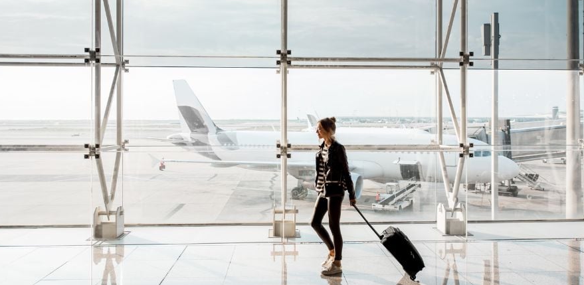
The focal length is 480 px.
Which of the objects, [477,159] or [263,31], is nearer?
[263,31]

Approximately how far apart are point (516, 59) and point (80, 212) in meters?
5.75

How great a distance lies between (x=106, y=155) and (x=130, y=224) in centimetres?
85

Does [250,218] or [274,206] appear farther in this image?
[250,218]

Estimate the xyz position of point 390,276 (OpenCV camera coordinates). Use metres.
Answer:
(0.74, 1.01, 3.62)

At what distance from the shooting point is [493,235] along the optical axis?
198 inches

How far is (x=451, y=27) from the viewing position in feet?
16.8

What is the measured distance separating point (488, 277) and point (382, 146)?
1.66m

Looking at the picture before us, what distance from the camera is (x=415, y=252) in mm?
3497

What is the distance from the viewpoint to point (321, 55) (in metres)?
5.65

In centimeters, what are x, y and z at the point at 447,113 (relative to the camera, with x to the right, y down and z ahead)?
(178, -33, 545)

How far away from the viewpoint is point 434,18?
18.2 ft

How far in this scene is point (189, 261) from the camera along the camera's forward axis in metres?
4.12

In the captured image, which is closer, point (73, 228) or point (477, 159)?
point (73, 228)

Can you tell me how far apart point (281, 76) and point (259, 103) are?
103cm

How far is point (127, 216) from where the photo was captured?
19.4 ft

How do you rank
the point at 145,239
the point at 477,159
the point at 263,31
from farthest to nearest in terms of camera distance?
the point at 477,159 → the point at 263,31 → the point at 145,239

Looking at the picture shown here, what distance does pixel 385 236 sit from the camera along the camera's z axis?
3614 millimetres

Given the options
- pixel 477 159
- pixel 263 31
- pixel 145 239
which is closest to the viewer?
pixel 145 239

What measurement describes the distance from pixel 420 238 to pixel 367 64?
1941 mm

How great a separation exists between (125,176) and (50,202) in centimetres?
180

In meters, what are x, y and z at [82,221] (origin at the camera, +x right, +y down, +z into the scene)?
(-2.48, 0.94, 5.75)

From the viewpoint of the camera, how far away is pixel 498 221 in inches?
223
